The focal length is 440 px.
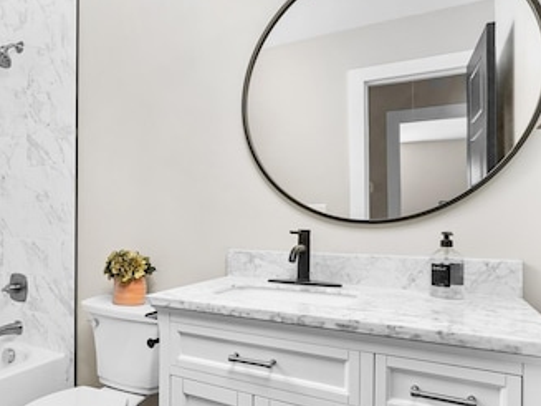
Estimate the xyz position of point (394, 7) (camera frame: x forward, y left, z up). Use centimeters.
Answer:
(166, -40, 66)

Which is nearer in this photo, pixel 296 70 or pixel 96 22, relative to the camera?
pixel 296 70

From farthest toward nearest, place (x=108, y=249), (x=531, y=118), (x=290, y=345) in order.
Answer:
1. (x=108, y=249)
2. (x=531, y=118)
3. (x=290, y=345)

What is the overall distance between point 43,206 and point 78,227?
0.29 metres

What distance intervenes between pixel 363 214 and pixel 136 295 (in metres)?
0.98

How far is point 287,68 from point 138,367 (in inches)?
52.0

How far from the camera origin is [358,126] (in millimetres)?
1676

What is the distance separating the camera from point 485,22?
158 cm

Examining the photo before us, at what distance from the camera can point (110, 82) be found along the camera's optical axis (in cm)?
209

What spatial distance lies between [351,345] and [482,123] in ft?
2.88

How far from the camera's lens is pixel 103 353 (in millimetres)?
1763

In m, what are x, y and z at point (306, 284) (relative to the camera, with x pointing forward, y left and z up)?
(1.59, -0.11, -0.29)

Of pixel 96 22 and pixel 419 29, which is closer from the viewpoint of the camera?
pixel 419 29

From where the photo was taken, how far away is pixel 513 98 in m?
1.55

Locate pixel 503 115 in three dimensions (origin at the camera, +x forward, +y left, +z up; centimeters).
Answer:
(155, -69, 26)

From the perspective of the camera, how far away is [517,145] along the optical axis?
1.52m

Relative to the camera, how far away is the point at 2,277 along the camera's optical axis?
2.36m

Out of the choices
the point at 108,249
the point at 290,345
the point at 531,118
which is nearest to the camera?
the point at 290,345

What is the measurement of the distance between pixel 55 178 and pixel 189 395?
1.49 meters

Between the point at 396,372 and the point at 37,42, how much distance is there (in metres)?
2.37

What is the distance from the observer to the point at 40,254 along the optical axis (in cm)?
223

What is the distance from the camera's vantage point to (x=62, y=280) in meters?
2.16
